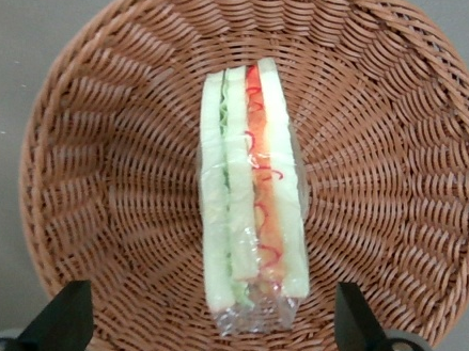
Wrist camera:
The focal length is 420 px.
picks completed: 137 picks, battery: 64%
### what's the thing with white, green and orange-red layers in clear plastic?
a sandwich

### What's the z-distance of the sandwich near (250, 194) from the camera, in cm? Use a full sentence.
Seen from the camera, the sandwich near (250, 194) lies at a depth of 19.6cm.

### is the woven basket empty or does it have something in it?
it has something in it.

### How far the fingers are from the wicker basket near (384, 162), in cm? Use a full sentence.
The distance from the fingertips to the wicker basket near (384, 162) is 16.8cm.

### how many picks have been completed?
137 picks have been completed.

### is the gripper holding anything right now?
no, the gripper isn't holding anything.

